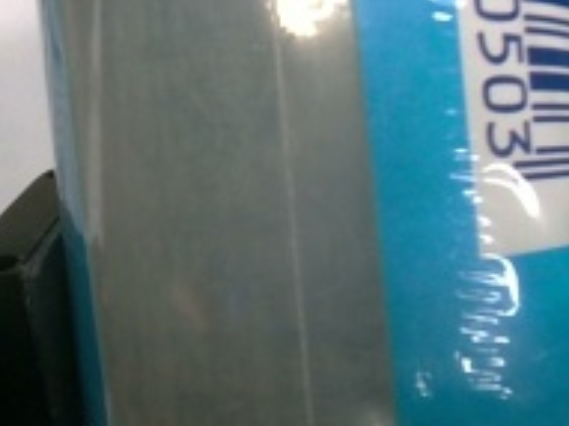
what depth is the blue tube located at x=326, y=204 at
Report lengths in centimetres. Round it. Spell it out. Answer: Six centimetres.
For this image, determine the depth of point x=370, y=385. Report lengths in centimetres. Round it. Spell it out. Answer: Six centimetres.
What's the distance to point x=132, y=257 from the camera position in centimetres? Round it. Spell it out. Answer: Seven centimetres.
How far apart are point x=305, y=239 and point x=132, y=37 in real space, point to point in centimetres? Round it. Spell it out. Answer: Three centimetres.
distance camera point x=385, y=201
Report lengths in centimetres. Round it. Spell it out. Answer: Six centimetres.
